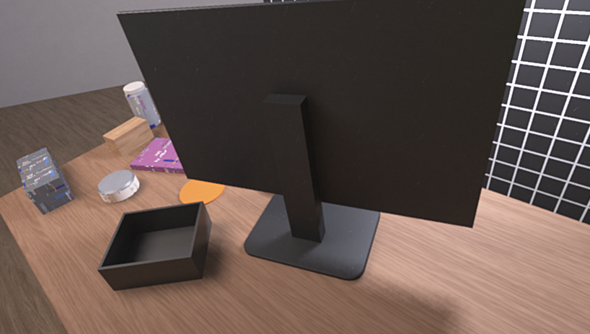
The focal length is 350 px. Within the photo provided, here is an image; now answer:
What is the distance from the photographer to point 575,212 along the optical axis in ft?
3.110

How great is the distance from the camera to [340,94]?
0.448 meters

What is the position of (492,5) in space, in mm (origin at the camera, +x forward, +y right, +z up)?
(330, 184, 150)

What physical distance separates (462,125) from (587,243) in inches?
13.19

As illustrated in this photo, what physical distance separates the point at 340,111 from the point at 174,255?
1.349 ft

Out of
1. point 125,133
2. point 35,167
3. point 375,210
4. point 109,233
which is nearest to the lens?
point 375,210

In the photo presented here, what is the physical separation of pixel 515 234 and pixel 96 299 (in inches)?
27.90

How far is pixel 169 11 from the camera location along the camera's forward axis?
468 millimetres

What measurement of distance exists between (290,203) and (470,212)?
26.4 cm

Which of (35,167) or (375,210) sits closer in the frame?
(375,210)

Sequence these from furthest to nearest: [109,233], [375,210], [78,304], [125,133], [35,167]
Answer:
[125,133] > [35,167] > [109,233] > [78,304] > [375,210]

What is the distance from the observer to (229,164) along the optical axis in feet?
2.029

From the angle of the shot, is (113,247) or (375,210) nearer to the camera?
(375,210)

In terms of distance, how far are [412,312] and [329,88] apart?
0.335 meters

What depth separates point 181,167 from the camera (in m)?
0.845

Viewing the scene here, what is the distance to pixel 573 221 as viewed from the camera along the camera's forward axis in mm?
587

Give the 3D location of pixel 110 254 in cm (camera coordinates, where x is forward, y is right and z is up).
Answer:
(60.8, -31.8, -15.1)

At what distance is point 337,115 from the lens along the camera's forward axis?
1.543 feet

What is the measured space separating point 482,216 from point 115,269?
626 mm

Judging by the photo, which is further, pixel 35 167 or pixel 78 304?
pixel 35 167

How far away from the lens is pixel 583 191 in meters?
0.905

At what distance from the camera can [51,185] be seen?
2.597 ft

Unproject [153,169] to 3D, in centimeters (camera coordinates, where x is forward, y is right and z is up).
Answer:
(87.5, -35.0, -0.7)
